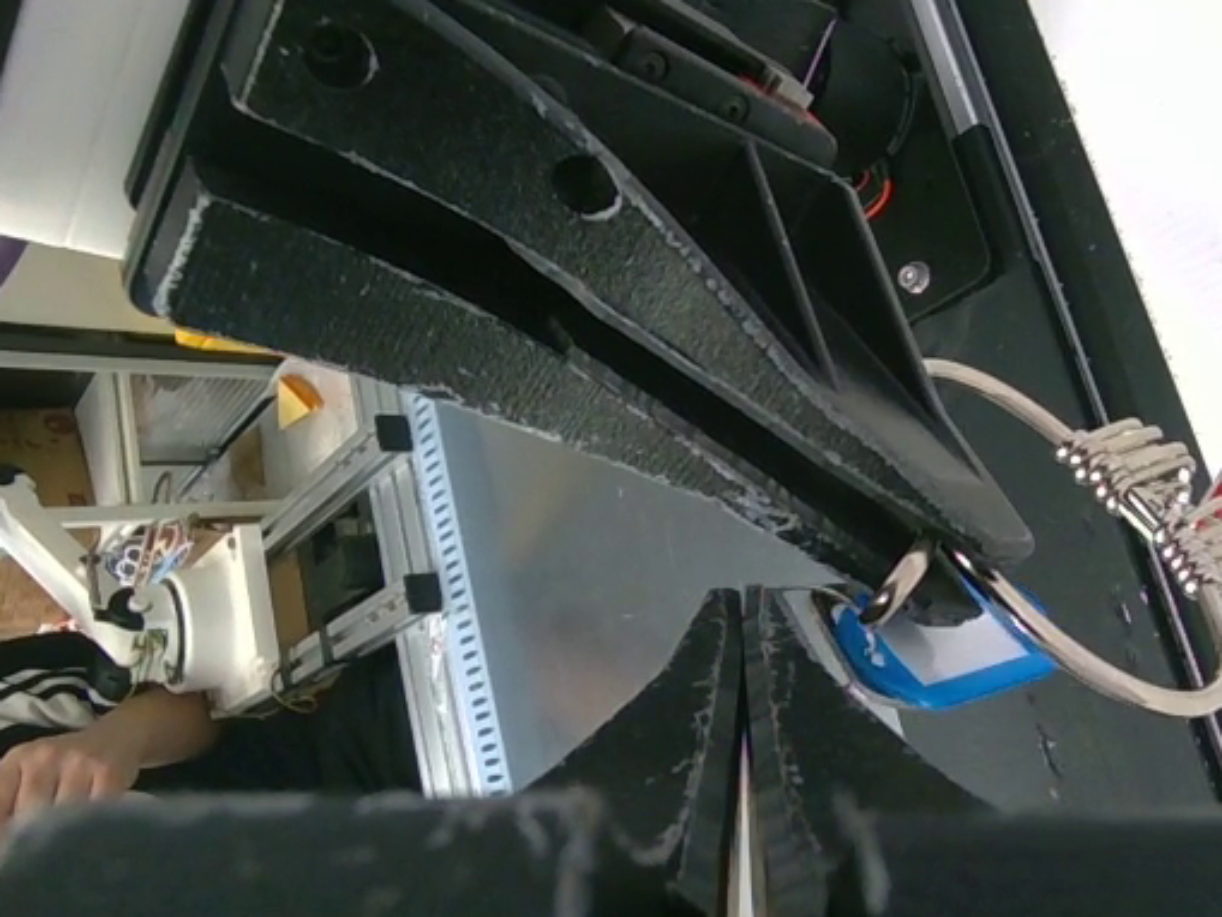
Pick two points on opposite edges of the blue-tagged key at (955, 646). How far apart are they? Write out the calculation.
Physical size ≈ 2.8 cm
Edges: (845, 666), (1023, 634)
Size in pixels = √((1023 − 845)² + (666 − 634)²) = 181 px
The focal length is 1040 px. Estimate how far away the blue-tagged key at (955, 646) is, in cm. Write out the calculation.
Distance = focal length × physical size ÷ size in pixels = 1040 × 2.8 ÷ 181 = 16.1 cm
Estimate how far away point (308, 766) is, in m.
0.881
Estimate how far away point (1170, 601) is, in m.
0.379
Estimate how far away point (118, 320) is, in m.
2.318
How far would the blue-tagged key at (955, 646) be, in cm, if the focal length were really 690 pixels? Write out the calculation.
Distance = focal length × physical size ÷ size in pixels = 690 × 2.8 ÷ 181 = 10.7 cm
